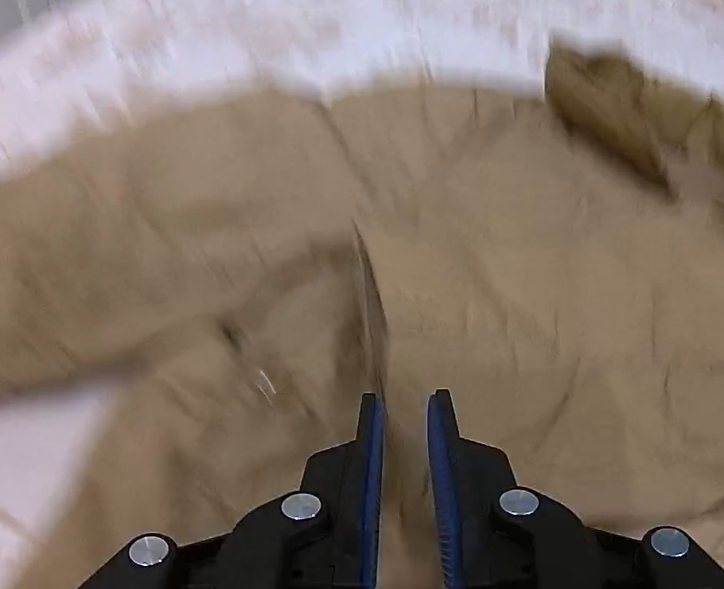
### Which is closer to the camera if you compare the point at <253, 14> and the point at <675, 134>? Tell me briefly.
I'd say the point at <675, 134>.

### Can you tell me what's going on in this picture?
A gripper with two dark jaws is held over a wrinkled tan garment spread out on a pale surface, and the view is somewhat blurry.

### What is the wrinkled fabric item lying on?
It is lying on a whitish surface.

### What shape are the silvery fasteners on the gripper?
They are round.

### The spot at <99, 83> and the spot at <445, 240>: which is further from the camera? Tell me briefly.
It's the spot at <99, 83>.

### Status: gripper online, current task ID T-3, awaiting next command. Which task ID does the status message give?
T-3

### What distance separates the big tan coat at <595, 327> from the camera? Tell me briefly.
The depth is 20.5 cm.

